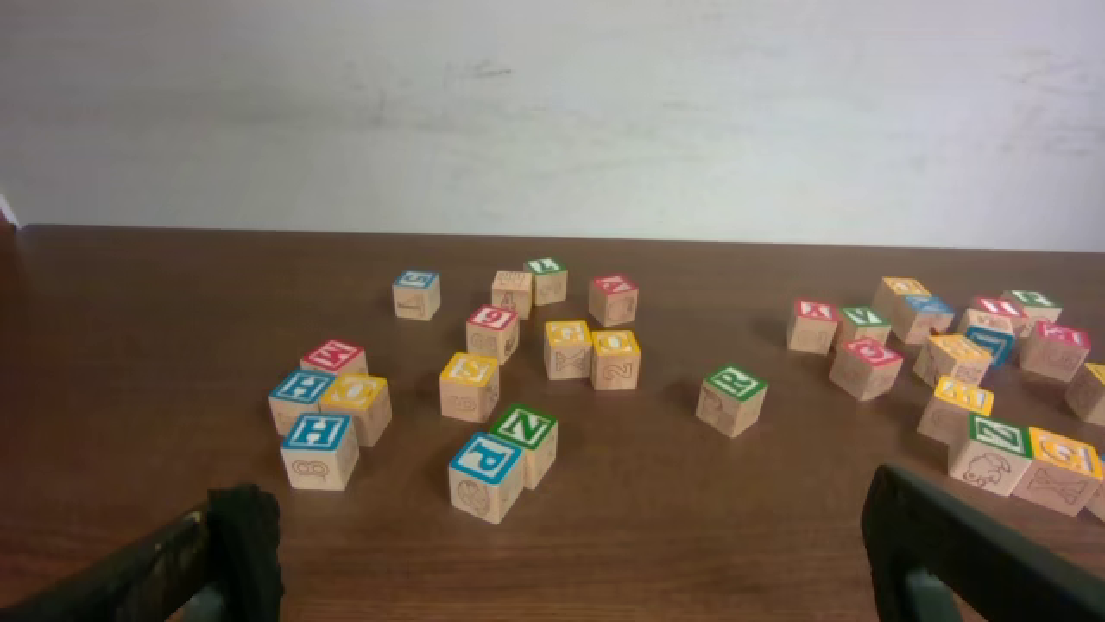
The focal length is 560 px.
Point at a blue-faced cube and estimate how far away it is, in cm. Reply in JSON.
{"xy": [320, 451], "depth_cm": 29.2}
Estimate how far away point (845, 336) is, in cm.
43.3
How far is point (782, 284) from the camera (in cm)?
54.9
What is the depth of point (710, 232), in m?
0.63
